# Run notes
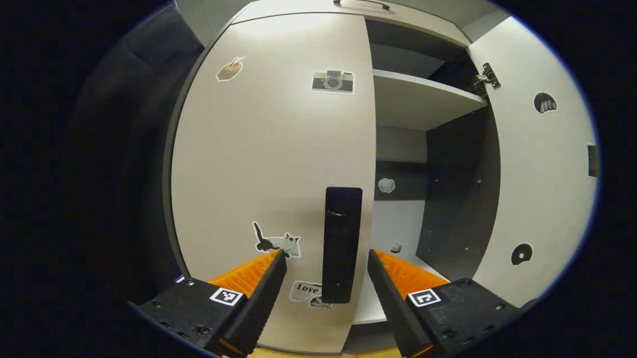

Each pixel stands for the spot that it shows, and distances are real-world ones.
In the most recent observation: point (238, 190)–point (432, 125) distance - 46.8 cm
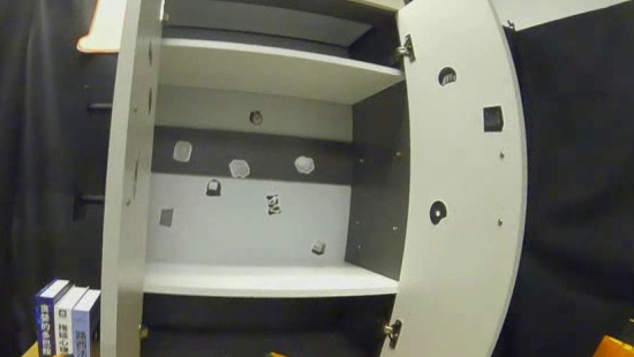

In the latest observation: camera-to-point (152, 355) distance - 62.2 cm
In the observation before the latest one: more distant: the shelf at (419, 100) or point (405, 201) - point (405, 201)
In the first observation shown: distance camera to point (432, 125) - 38.7 cm
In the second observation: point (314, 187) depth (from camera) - 91.7 cm
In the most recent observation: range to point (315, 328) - 91.3 cm
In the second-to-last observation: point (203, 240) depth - 17.9 cm
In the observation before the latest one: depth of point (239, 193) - 17.5 cm
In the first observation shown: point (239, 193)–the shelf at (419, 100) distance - 32.8 cm
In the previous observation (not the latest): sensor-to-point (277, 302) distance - 18.3 cm
